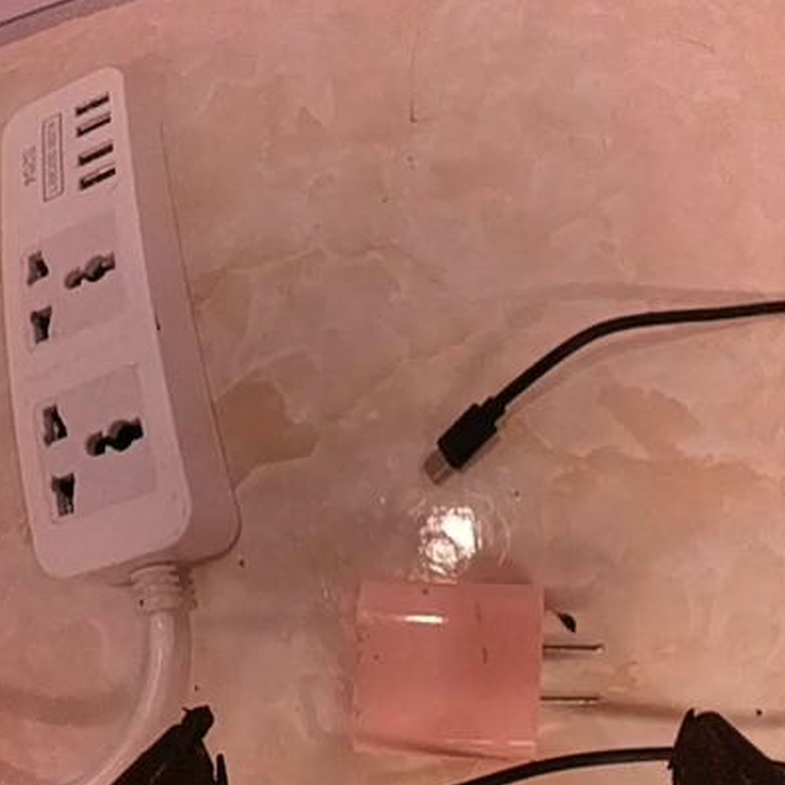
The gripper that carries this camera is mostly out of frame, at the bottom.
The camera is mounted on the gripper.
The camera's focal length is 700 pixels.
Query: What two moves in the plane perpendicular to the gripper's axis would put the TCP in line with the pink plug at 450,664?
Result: It's 0.2 cm to the right and 2.8 cm down in the gripper's frame.
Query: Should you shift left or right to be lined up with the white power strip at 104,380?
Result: From what I can see, left.
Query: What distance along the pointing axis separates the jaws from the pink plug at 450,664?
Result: Looks like 4.6 cm.
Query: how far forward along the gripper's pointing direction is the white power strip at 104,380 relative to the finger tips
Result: Roughly 9.3 cm ahead of the tips.
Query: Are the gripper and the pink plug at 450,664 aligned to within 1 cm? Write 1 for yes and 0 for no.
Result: 0
